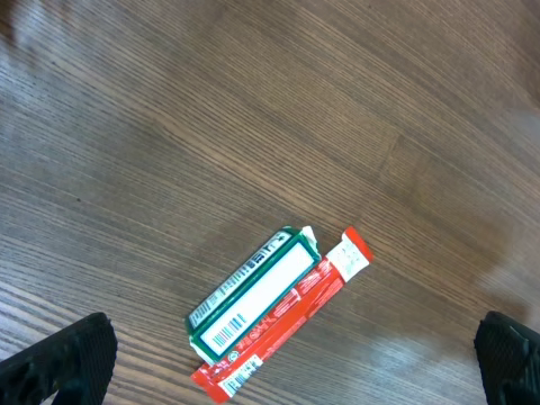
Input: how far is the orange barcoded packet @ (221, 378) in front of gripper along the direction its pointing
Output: 0.098 metres
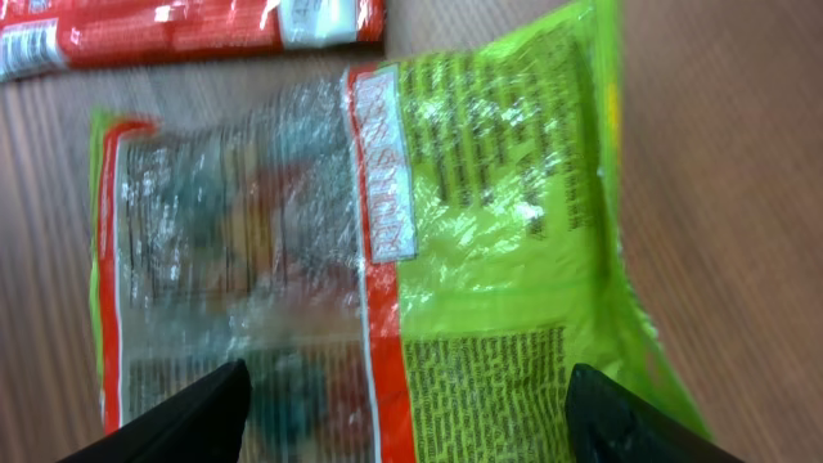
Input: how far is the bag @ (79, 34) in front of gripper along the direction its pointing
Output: 0.085 metres
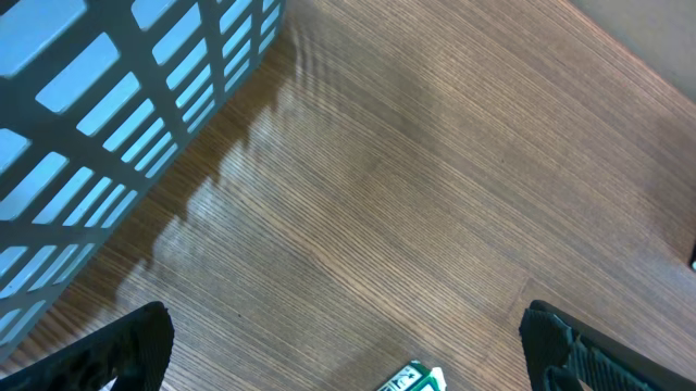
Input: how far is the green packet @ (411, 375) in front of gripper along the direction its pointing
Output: 0.096 metres
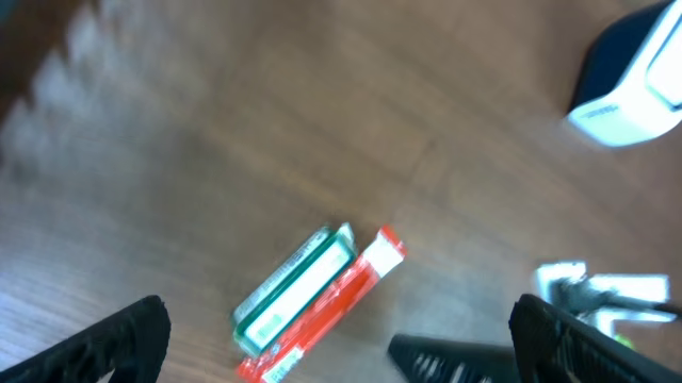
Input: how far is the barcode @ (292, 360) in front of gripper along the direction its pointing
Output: 0.101 metres
